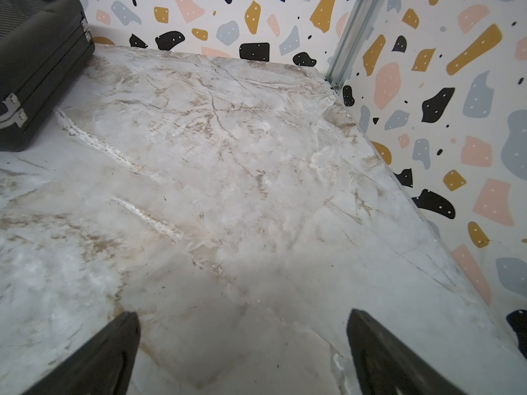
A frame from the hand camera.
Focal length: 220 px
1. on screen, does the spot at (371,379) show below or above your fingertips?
below
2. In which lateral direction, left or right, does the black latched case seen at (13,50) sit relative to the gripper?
left
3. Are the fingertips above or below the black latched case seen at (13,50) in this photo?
below
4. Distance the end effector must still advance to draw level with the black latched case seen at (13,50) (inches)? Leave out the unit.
5.7
